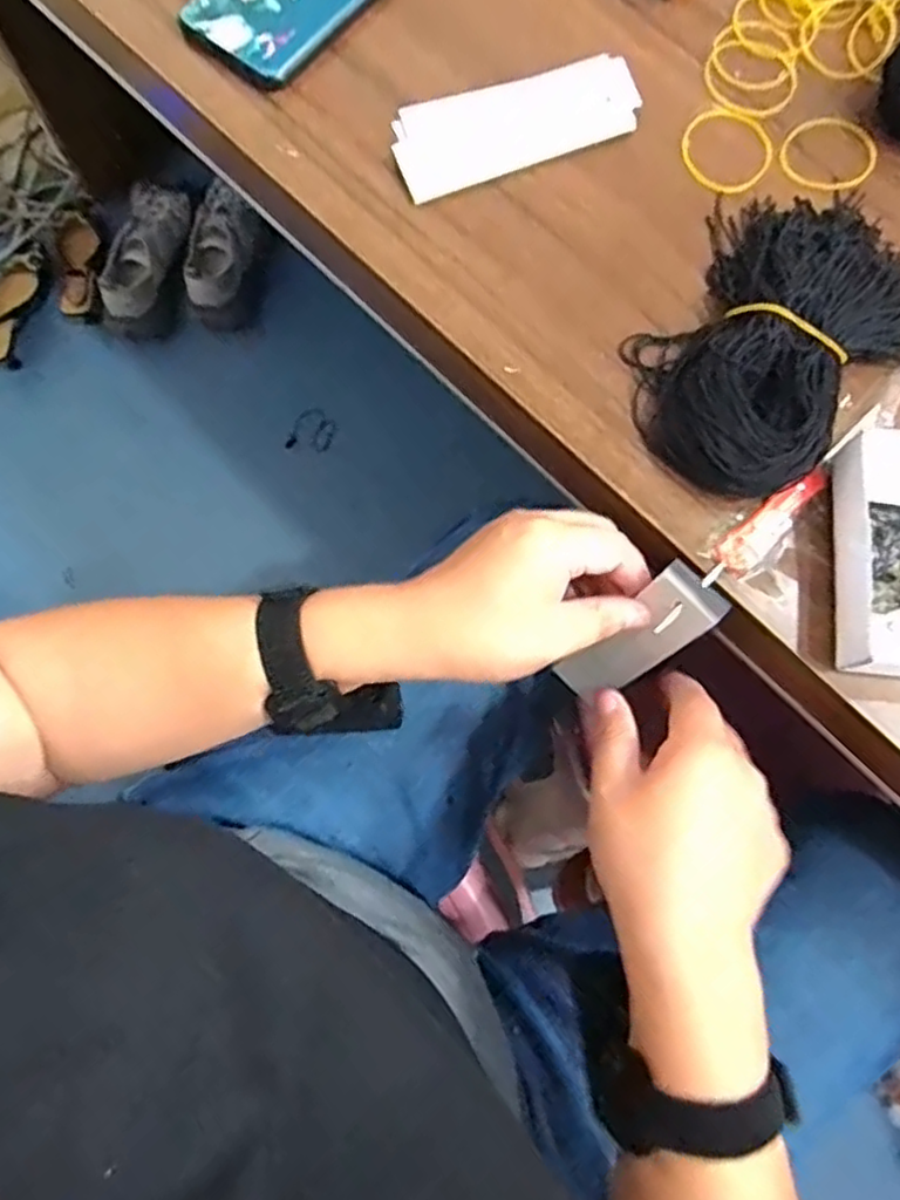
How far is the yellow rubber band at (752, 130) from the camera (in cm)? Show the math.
Edges: (679, 151), (774, 151)
Real size ≈ 5.0 cm
Size in the image = 774 − 679 = 95 px
Focal length ≈ 780 px
Depth = focal length × real size ÷ size in the image = 780 × 5.0 ÷ 95 = 41.1 cm
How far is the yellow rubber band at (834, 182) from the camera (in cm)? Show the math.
Edges: (777, 153), (878, 153)
Real size ≈ 5.3 cm
Size in the image = 878 − 777 = 101 px
Depth = focal length × real size ÷ size in the image = 780 × 5.3 ÷ 101 = 40.9 cm
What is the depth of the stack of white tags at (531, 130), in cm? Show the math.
Edges: (395, 162), (634, 80)
Real size ≈ 13.3 cm
Size in the image = √((634 − 395)² + (162 − 80)²) = 253 px
Depth = focal length × real size ÷ size in the image = 780 × 13.3 ÷ 253 = 41.0 cm
